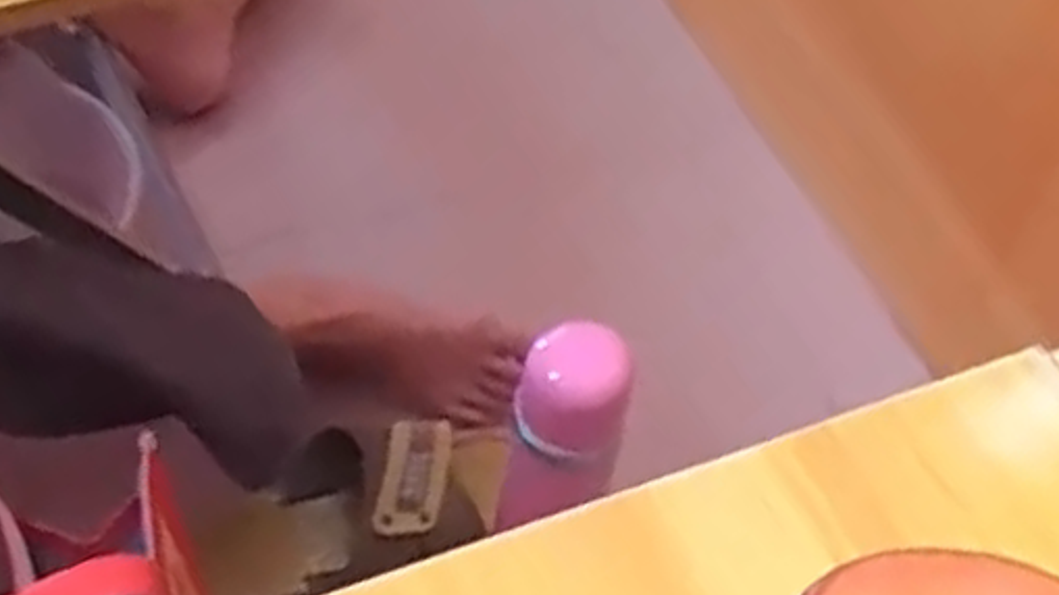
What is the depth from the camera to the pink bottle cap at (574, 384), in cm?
75.9
